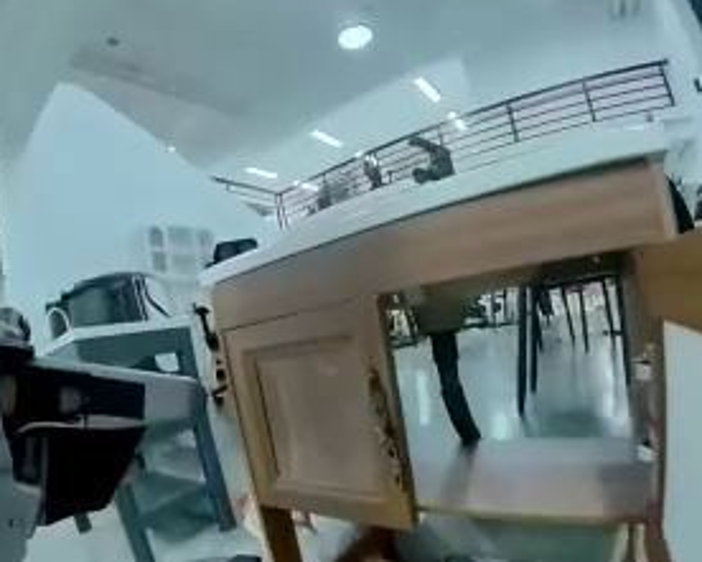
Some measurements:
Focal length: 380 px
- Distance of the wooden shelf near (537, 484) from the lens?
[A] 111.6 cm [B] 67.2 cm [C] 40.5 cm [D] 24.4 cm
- C
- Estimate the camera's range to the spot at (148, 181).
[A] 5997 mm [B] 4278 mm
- B
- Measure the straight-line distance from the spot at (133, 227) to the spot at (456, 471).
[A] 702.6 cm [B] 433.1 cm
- B
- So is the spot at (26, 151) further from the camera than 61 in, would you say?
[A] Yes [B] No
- A
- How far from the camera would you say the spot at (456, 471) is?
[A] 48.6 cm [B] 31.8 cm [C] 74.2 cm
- A
